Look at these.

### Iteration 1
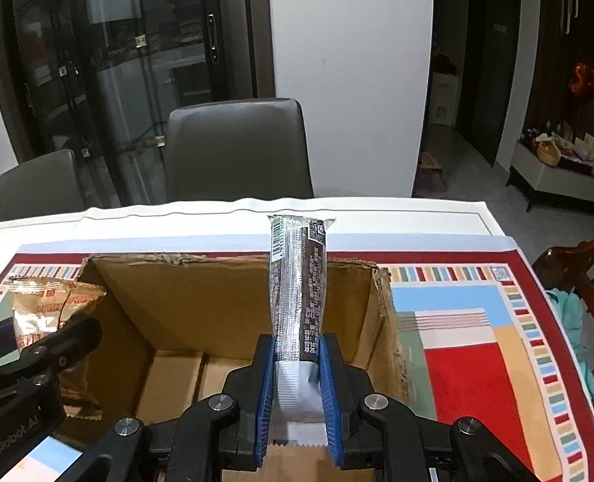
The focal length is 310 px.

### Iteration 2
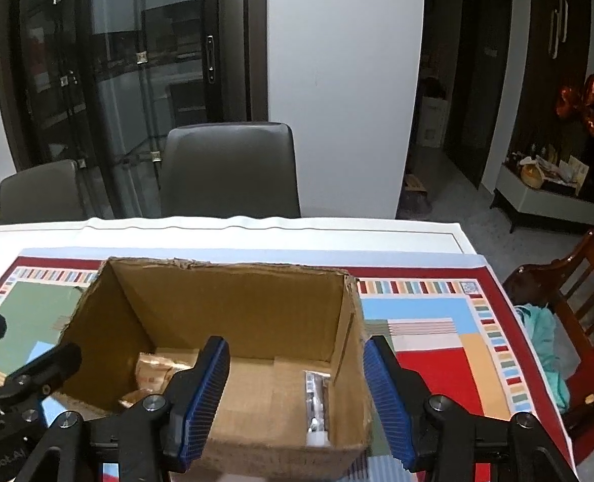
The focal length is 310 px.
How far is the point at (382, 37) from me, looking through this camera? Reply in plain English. 0.983 metres from the camera.
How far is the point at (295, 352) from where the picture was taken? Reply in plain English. I'd say 0.328 metres.
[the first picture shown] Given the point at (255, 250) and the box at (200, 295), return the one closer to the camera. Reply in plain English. It looks like the box at (200, 295) is nearer.
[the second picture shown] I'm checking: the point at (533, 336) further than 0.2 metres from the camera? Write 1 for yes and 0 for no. 1
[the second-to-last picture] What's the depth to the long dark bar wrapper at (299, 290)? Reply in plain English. The camera is 0.123 metres from the long dark bar wrapper at (299, 290).
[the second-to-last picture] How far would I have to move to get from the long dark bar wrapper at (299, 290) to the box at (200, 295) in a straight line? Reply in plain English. Approximately 0.139 metres.
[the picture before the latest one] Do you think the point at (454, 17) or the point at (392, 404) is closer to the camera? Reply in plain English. Going with the point at (392, 404).
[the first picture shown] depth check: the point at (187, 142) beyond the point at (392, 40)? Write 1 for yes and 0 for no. 0
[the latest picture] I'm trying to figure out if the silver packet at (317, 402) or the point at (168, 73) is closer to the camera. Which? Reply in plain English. The silver packet at (317, 402) is closer.
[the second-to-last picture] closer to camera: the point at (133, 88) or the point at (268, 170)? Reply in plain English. It's the point at (268, 170).
